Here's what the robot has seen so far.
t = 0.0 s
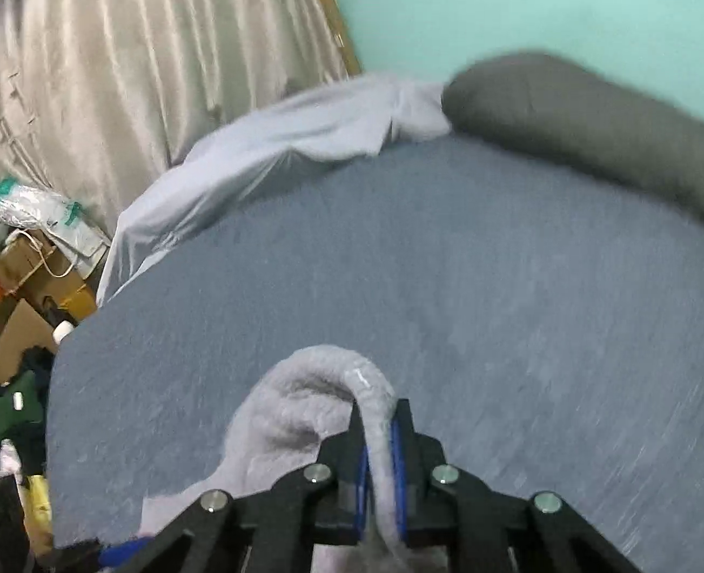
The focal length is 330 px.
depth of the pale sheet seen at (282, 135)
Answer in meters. About 0.780 m.
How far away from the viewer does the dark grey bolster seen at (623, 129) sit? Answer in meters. About 0.438 m.
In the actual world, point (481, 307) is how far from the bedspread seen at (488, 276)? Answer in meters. About 0.058 m.
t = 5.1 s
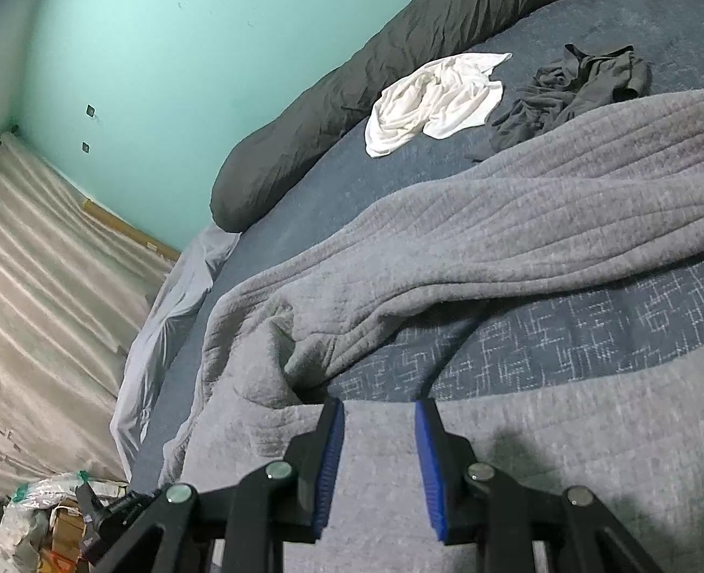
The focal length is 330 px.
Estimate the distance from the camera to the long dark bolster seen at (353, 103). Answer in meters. About 0.815 m.
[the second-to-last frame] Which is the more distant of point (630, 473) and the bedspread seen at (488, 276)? The bedspread seen at (488, 276).
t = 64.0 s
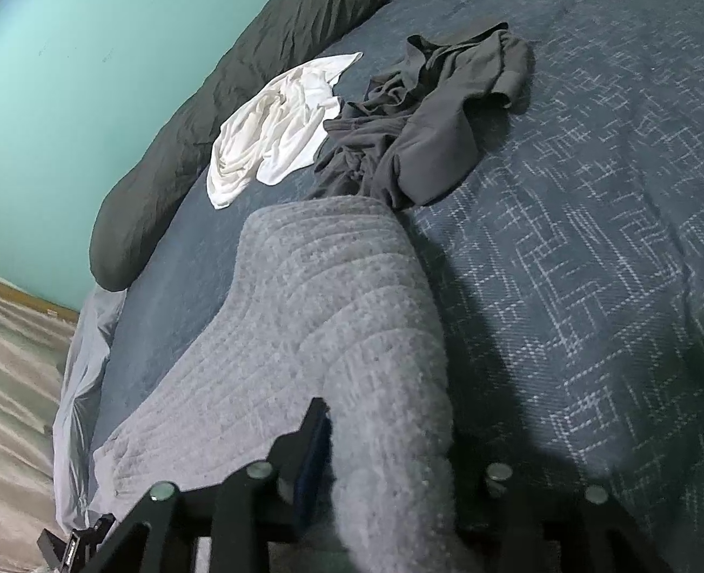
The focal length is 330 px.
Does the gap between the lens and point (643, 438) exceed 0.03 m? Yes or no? Yes.
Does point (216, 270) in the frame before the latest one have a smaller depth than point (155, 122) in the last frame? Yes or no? No.
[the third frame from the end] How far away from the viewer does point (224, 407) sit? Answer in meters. About 0.325 m.
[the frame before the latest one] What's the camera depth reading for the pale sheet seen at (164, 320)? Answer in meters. About 1.036 m.
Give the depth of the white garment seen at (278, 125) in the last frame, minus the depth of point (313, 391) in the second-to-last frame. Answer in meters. 0.118 m.
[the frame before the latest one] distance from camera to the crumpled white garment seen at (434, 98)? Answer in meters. About 0.493 m.
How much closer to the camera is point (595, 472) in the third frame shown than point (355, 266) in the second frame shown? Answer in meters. 0.224 m.
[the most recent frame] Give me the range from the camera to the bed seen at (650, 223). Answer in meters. About 0.089 m.
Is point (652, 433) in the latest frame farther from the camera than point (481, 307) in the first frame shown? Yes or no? No.
